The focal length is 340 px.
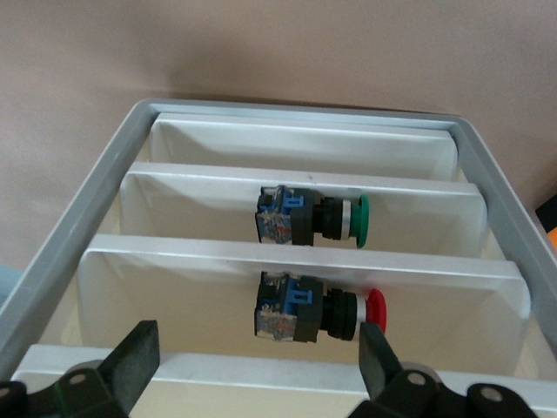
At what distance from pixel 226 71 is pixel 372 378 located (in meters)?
0.249

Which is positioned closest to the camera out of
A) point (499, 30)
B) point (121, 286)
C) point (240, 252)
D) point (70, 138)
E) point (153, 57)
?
point (240, 252)

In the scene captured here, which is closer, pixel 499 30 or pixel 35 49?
pixel 499 30

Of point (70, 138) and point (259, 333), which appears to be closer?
point (259, 333)

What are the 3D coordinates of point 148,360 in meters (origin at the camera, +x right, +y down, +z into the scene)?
(-0.054, 0.060, 0.137)

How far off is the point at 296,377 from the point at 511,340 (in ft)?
0.437

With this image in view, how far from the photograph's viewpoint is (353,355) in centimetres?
23.4

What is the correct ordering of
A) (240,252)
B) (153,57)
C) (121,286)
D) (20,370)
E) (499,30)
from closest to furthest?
(20,370) → (240,252) → (121,286) → (499,30) → (153,57)

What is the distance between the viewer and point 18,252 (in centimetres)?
52.7

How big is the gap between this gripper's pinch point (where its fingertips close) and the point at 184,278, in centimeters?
7.0

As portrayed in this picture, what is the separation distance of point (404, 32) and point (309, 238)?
0.166 m

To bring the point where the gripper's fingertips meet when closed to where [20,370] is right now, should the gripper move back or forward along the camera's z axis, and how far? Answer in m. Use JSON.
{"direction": "back", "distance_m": 0.020}

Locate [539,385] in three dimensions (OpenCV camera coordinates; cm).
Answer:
(11.8, 7.9, 15.3)

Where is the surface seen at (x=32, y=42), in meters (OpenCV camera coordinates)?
(-0.207, -0.142, 0.279)

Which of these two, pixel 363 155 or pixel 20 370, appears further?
pixel 363 155

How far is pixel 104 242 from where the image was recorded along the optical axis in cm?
19.6

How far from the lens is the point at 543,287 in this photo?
0.595 feet

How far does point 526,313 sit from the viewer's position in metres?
0.184

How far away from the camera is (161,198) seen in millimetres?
257

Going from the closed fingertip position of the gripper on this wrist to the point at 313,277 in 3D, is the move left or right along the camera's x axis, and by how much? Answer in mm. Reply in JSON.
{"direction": "right", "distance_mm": 30}

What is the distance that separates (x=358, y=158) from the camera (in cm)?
29.9

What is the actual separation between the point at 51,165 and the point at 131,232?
217 millimetres

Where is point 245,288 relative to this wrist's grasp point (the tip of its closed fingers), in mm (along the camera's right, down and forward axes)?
(-12, -14, 50)

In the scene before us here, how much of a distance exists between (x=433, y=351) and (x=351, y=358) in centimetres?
6.7

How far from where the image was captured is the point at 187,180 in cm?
24.4

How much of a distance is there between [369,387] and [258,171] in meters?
0.156

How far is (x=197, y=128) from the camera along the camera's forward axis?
0.946ft
